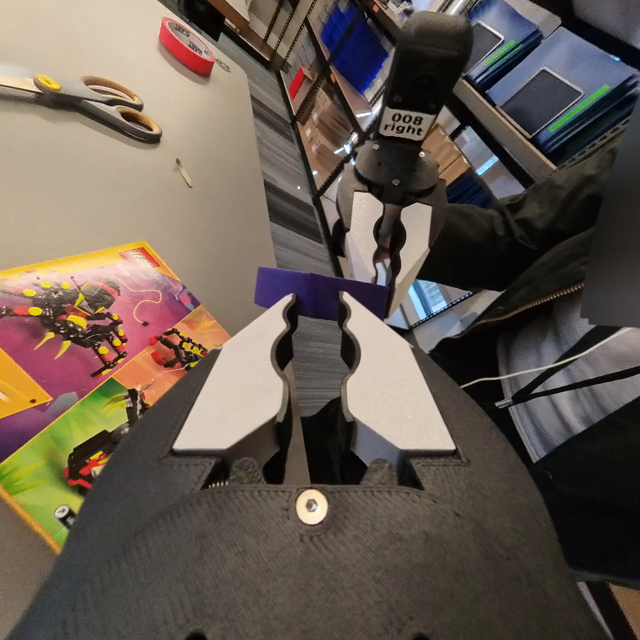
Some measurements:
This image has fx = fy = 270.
Measured in 3D, the distance from pixel (279, 10) to the toy box located at (104, 311) is 192.2 in.
From where the picture was taken, the toy box located at (104, 311) is about 6.9 in away.
Between pixel (521, 95) and the red tape roll located at (185, 45), the one lying at greater depth is pixel (521, 95).
As for pixel (330, 292) and the bench located at (138, 201), the farther away is the bench located at (138, 201).
From the viewpoint, pixel (279, 10) is farther than pixel (574, 537) by approximately 117.7 in.
Pixel (57, 119) lies at roughly 10.9 in from the camera.
